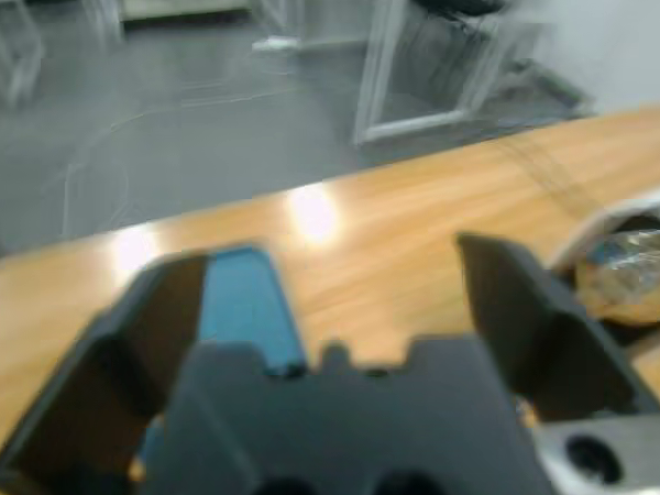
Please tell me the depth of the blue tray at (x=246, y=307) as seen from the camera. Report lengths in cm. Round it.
approx. 37cm
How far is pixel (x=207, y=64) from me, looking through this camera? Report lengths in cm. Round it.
approx. 246cm
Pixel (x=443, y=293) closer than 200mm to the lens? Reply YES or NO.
NO
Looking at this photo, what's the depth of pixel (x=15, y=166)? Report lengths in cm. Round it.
approx. 166cm
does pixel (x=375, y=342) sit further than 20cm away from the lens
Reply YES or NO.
YES
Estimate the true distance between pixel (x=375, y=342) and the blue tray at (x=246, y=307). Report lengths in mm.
approx. 153mm
